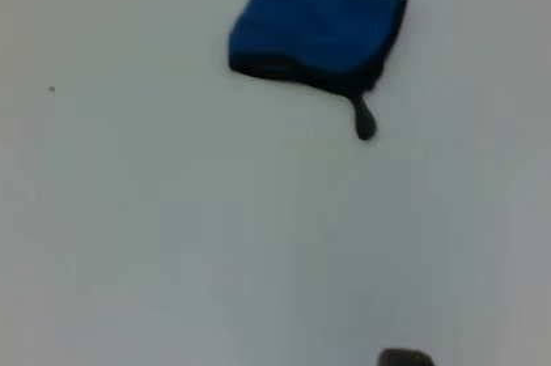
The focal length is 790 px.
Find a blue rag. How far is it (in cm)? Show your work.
Pixel: (326, 37)
Edges: (233, 27), (382, 64)
Size in the image = √((382 − 233)² + (64 − 27)²) = 154 px
Physical size ≈ 11.5 cm
Distance from the camera = focal length × physical size / size in the image = 790 × 11.5 / 154 = 59.0 cm
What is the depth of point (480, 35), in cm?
61.5
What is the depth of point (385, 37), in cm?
59.6
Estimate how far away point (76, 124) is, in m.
0.57
